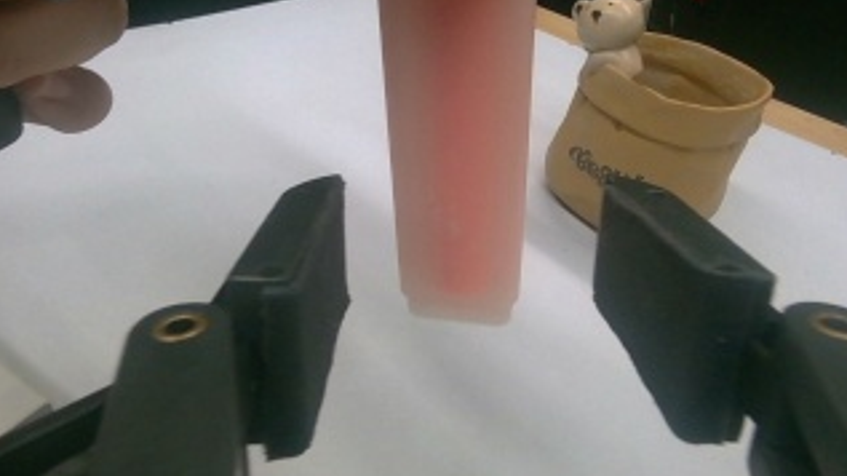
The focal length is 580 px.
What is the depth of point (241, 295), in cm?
6.5
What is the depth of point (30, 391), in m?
0.171
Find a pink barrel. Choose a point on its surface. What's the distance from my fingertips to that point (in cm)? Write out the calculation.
Where the fingertips would meet: pixel (457, 218), depth ≈ 11.2 cm
Pink barrel: pixel (455, 116), depth ≈ 9.2 cm
Forward = object depth - fingertip depth = 9.2 - 11.2 = -2.0 cm
Right of the fingertips ≈ -0.2 cm
Down from the fingertips ≈ -1.7 cm
Distance = √(forward² + right² + down²) = √((-2.0)² + (-0.2)² + (-1.7)²) = 2.6 cm
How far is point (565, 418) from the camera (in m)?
0.196
